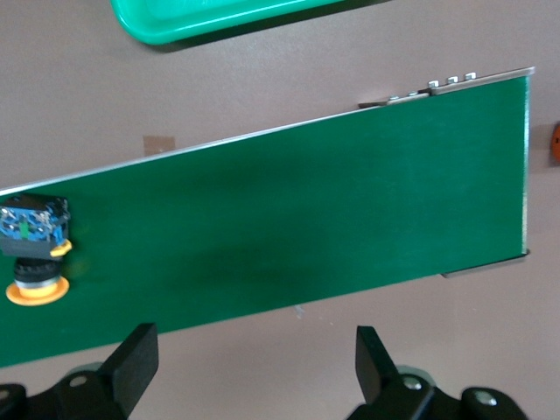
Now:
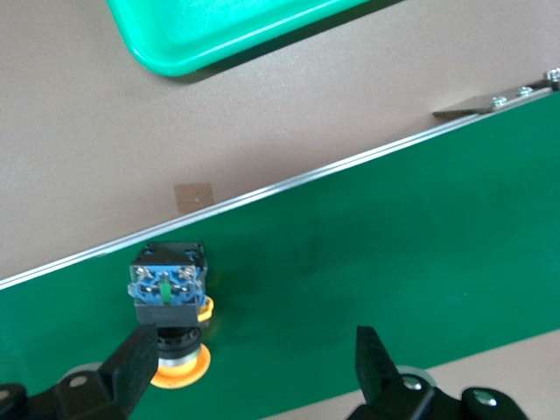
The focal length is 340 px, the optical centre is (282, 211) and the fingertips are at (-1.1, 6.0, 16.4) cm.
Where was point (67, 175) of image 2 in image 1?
[51, 115]
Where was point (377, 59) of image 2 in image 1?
[318, 54]
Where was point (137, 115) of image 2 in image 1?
[118, 72]
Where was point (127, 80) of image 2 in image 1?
[112, 41]
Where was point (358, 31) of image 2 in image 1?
[305, 30]
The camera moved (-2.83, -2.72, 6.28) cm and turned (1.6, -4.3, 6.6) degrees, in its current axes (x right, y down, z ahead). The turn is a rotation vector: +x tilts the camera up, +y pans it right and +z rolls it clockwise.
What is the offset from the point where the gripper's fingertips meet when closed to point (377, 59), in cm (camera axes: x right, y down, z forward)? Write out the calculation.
Same point in image 1: (318, 54)
Lens distortion: small
Corrected for the turn = (318, 54) rotated by (-1.6, 4.3, -6.6) degrees = (326, 60)
Parallax in x = 326 - 377 = -51 px
Pixels from centre = 326 - 282 = 44 px
Depth = (focal length * move right - pixels from centre * move ahead) / parallax = (340 * (-2.83) - 44 * 6.28) / (-51) = (-962.2 - 276.32) / (-51) = -1238.52 / (-51) = 24.3 cm
Right of the camera: about 6.9 cm
Down from the camera: about -11.0 cm
Offset = (right, down, depth) - fingertips = (6.9, -11.0, 24.3) - (-1.1, 6.0, 16.4) = (8.0, -17.0, 7.9) cm
Between the fingers? no
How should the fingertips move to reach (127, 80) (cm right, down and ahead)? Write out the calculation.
Same point in image 1: (112, 41)
Lens distortion: small
Corrected for the turn = (112, 41) rotated by (-1.6, 4.3, -6.6) degrees = (128, 77)
Parallax in y = 77 - 80 = -3 px, too small to triangulate
Depth: about 23.9 cm
Right of the camera: about -11.0 cm
Down from the camera: about -9.4 cm
Offset = (right, down, depth) - fingertips = (-11.0, -9.4, 23.9) - (-1.1, 6.0, 16.4) = (-9.9, -15.4, 7.5) cm
Between the fingers? no
